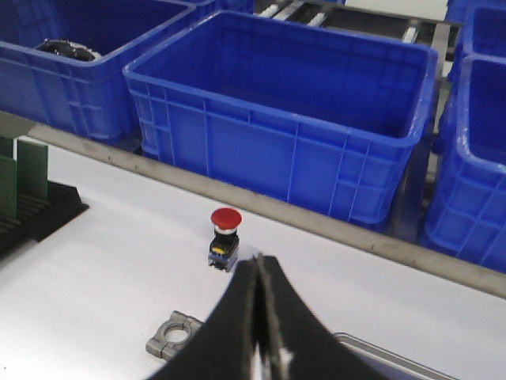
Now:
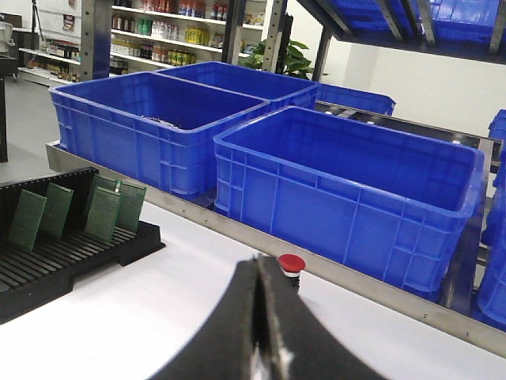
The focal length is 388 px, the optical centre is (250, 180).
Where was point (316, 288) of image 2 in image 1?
[261, 230]
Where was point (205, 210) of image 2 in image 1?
[133, 155]
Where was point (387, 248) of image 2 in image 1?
[331, 182]
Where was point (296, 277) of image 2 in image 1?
[234, 233]
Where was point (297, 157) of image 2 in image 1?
[236, 74]
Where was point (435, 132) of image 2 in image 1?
[389, 21]
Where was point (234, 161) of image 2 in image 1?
[152, 98]
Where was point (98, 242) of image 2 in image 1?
[0, 220]
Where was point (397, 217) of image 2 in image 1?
[339, 150]
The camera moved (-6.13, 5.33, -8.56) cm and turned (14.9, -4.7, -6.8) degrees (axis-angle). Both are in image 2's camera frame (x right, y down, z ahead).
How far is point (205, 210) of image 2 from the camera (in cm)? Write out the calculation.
Match in image 1: (133, 155)
Lens distortion: small
Corrected for the turn = (133, 155) rotated by (-14.9, 4.7, 6.8) degrees = (164, 244)
Parallax in x = 164 - 205 = -41 px
Pixels from centre = 164 - 250 = -86 px
Depth = (focal length * move right - pixels from centre * move ahead) / parallax = (388 * (-6.13) - (-86) * (-8.56)) / (-41) = (-2378.44 - 736.16) / (-41) = -3114.6 / (-41) = 76.0 cm
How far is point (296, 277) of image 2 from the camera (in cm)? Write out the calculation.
Match in image 1: (234, 233)
Lens distortion: small
Corrected for the turn = (234, 233) rotated by (-14.9, 4.7, 6.8) degrees = (253, 341)
Parallax in y = 341 - 277 = 64 px
Pixels from centre = 341 - 180 = 161 px
Depth = (focal length * move down - pixels from centre * move ahead) / parallax = (388 * 5.33 - 161 * (-8.56)) / 64 = (2068.04 - (-1378.16)) / 64 = 3446.2 / 64 = 53.8 cm
